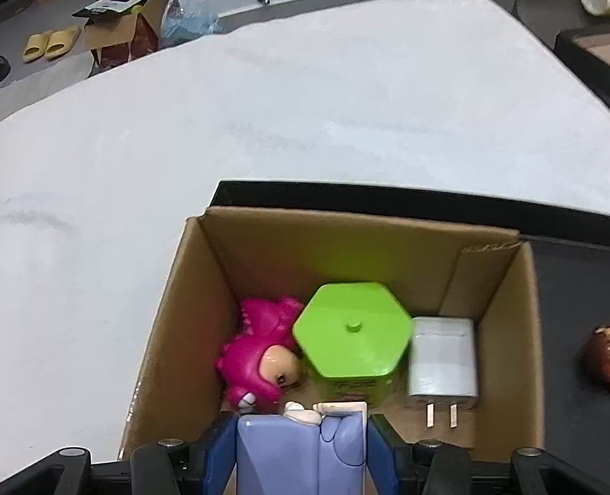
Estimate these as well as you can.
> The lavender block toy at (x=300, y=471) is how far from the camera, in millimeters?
119 millimeters.
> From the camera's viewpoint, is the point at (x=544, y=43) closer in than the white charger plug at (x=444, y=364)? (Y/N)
N.
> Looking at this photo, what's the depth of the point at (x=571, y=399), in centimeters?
23 centimeters.
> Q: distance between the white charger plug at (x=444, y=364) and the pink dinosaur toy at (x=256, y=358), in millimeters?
97 millimeters.
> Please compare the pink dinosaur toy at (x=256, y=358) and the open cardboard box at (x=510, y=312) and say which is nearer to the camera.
The open cardboard box.
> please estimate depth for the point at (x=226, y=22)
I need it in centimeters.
132 centimeters.
